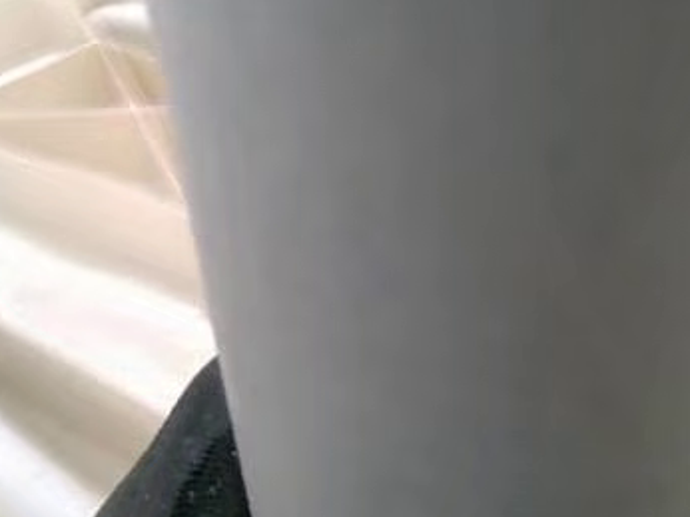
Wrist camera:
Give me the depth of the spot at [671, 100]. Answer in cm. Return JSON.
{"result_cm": 4.3}

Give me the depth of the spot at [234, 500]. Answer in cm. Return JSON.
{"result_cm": 6.4}

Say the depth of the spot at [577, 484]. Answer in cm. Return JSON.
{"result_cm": 5.0}

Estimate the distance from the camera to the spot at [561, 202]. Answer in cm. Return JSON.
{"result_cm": 4.6}

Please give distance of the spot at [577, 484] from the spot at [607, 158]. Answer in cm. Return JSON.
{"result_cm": 2.0}

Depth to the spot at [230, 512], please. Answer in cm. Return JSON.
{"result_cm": 6.3}

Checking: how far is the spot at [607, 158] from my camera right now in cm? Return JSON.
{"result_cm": 4.5}

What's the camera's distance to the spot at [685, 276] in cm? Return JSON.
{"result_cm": 4.9}

